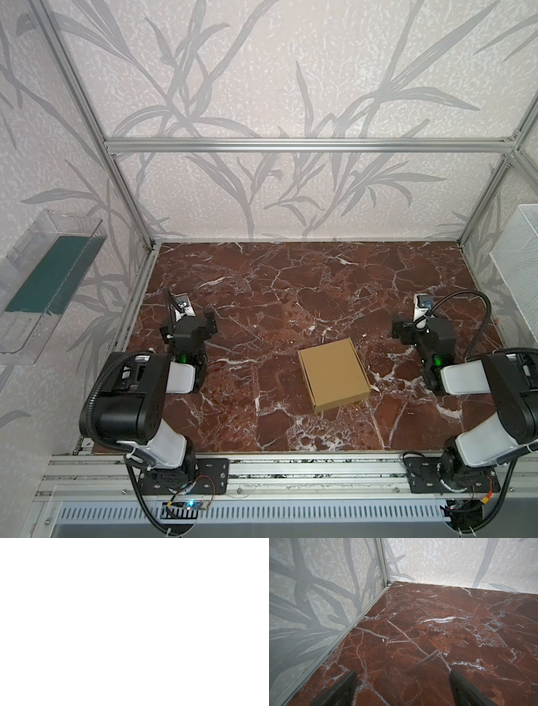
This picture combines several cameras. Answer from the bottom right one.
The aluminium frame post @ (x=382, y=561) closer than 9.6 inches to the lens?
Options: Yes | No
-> No
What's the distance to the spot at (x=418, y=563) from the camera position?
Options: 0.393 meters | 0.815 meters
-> 0.393 meters
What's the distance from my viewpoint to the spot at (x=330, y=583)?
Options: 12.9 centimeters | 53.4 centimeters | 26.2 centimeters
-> 26.2 centimeters
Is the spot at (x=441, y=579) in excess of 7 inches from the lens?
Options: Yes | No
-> Yes
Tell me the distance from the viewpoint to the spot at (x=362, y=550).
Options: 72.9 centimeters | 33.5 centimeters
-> 33.5 centimeters
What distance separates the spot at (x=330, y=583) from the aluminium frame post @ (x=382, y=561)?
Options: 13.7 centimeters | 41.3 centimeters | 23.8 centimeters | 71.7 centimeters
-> 23.8 centimeters
